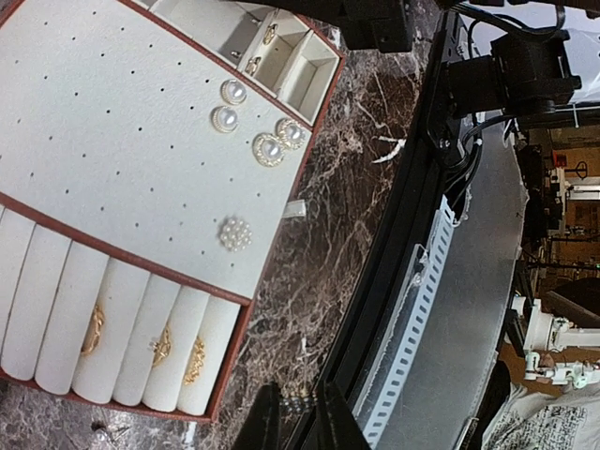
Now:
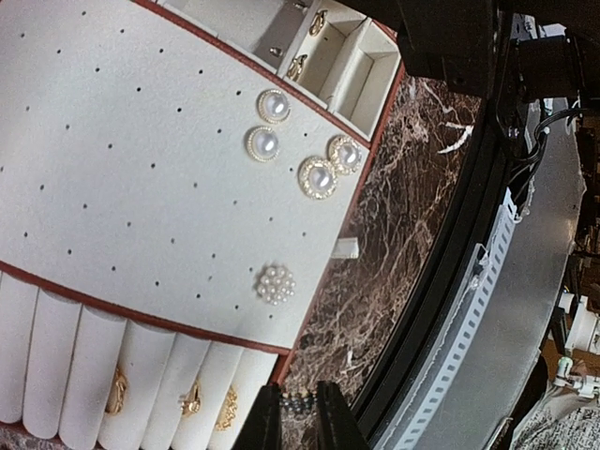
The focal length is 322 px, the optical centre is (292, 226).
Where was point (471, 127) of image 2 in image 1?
[403, 141]
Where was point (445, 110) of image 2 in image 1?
[378, 125]
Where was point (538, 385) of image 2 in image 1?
[501, 388]
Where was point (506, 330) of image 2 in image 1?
[457, 328]
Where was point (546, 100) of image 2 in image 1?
[478, 115]
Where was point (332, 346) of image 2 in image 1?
[286, 332]
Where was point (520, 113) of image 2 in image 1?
[451, 128]
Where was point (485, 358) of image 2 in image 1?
[438, 355]
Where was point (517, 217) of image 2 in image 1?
[455, 222]
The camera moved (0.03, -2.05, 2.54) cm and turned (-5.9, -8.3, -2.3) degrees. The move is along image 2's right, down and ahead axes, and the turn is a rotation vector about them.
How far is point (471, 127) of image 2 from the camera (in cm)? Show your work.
Match in image 1: (403, 141)
Lens distortion: too large to triangulate
Depth ~ 21.4 cm
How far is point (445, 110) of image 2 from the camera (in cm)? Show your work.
Match in image 1: (378, 125)
Lens distortion: too large to triangulate
Depth ~ 19.4 cm
